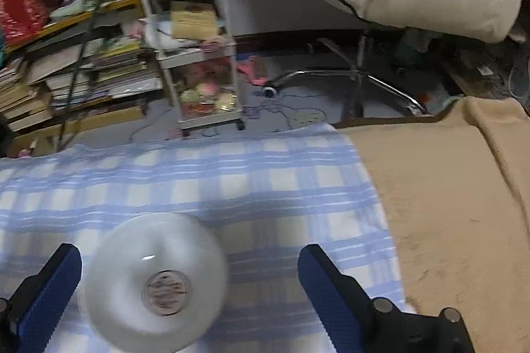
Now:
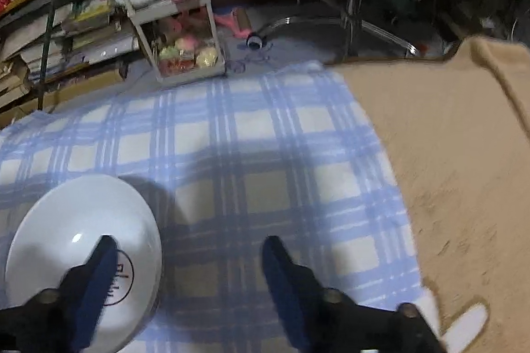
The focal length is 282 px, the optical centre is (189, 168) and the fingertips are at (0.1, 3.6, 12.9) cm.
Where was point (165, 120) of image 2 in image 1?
[210, 170]
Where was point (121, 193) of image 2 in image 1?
[175, 227]
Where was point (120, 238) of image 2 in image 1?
[178, 263]
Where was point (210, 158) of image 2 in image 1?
[248, 204]
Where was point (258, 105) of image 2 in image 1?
[286, 163]
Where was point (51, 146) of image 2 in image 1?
[106, 182]
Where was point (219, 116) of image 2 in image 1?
[256, 170]
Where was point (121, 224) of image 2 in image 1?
[181, 252]
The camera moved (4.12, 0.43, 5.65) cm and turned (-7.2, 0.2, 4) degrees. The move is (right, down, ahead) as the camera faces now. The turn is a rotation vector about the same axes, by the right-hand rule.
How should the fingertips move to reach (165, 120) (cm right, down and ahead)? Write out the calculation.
In image 1: (210, 170)
Lens distortion: small
With the camera's turn undone = (210, 170) rotated by (7.2, -0.2, -4) degrees = (208, 133)
Disparity in x = 208 - 165 = 43 px
Pixels from centre = 208 - 189 = 19 px
Depth = (focal length · move right - pixels from centre · move ahead) / disparity = (282 · 4.12 - 19 · 5.65) / 43 = (1161.84 - 107.35) / 43 = 1054.49 / 43 = 24.5 cm
Right of the camera = (x - centre x) · depth / focal length = (165 - 189) · 24.5 / 282 = -2.1 cm
Down from the camera = (y - centre y) · depth / focal length = (120 - 168) · 24.5 / 282 = -4.2 cm
Offset = (right, down, depth) - fingertips = (-2.1, -4.2, 24.5) - (0.1, 3.6, 12.9) = (-2.2, -7.8, 11.6) cm
Between the fingers? no
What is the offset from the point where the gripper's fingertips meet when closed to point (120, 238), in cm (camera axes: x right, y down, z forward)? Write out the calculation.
In image 1: (178, 263)
Lens distortion: small
With the camera's turn undone = (178, 263) rotated by (7.2, -0.2, -4) degrees = (183, 226)
Disparity in x = 183 - 120 = 63 px
Pixels from centre = 183 - 189 = -6 px
Depth = (focal length · move right - pixels from centre · move ahead) / disparity = (282 · 4.12 - (-6) · 5.65) / 63 = (1161.84 - (-33.9)) / 63 = 1195.74 / 63 = 19.0 cm
Right of the camera ≈ -4.8 cm
Down from the camera ≈ 4.9 cm
Offset = (right, down, depth) - fingertips = (-4.8, 4.9, 19.0) - (0.1, 3.6, 12.9) = (-4.9, 1.3, 6.1) cm
Between the fingers? no
